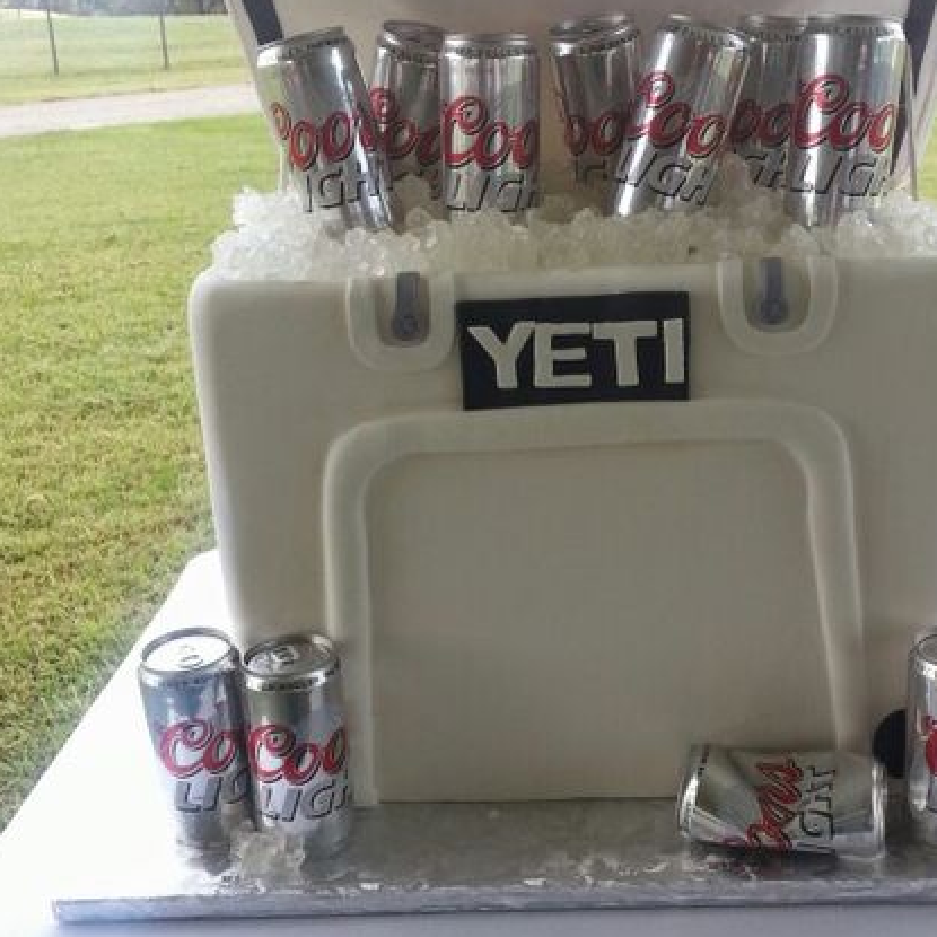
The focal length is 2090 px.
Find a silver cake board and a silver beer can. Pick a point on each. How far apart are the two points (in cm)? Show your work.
Silver cake board: at (576, 854), depth ≈ 119.4 cm
Silver beer can: at (299, 741), depth ≈ 115.6 cm
Difference across the image ≈ 16.8 cm
Depth difference = 119.4 − 115.6 = 3.8 cm
Straight-line distance = √(difference across the image² + depth difference²) = √(16.8² + 3.8²) = 17.2 cm
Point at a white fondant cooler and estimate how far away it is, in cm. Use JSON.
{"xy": [748, 414], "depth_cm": 114.3}
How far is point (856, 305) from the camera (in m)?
1.129
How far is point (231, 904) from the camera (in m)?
1.161
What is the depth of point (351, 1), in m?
1.270
